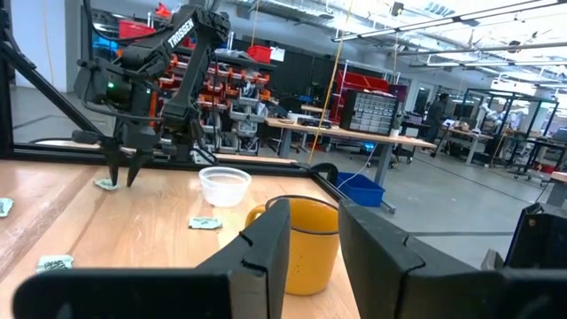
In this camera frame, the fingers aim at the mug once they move down.
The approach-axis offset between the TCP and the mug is eleven inches.
